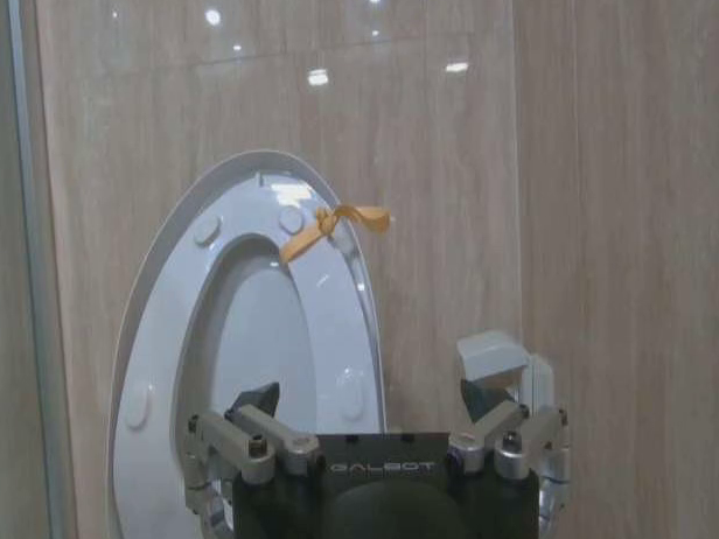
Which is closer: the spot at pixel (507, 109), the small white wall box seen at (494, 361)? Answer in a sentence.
Out of the spot at pixel (507, 109) and the small white wall box seen at (494, 361), closest to the camera is the small white wall box seen at (494, 361).

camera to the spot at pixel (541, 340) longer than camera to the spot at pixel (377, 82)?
No.

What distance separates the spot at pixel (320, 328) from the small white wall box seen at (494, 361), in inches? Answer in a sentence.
The Euclidean distance from the spot at pixel (320, 328) to the small white wall box seen at (494, 361) measures 13.0 inches.

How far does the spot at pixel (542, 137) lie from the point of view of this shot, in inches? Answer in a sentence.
Seen from the camera, the spot at pixel (542, 137) lies at a depth of 25.8 inches.

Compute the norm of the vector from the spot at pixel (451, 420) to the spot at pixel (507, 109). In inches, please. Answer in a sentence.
The real-world distance between the spot at pixel (451, 420) and the spot at pixel (507, 109) is approximately 20.0 inches.

